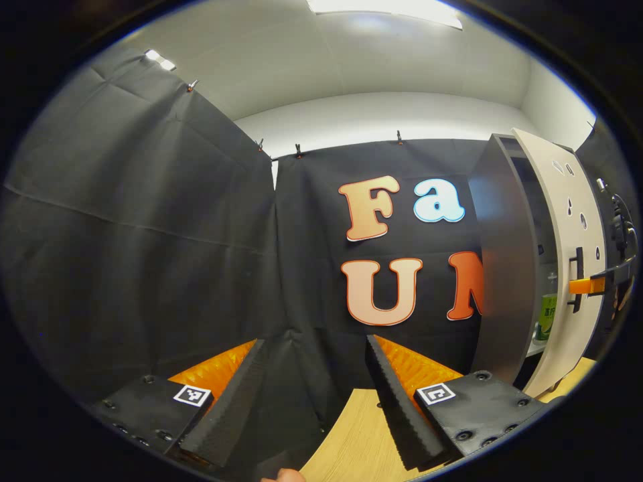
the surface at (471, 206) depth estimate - 77.4 cm
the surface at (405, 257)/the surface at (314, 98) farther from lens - the surface at (314, 98)
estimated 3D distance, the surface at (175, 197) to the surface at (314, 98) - 222.7 cm
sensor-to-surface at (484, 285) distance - 57.7 cm
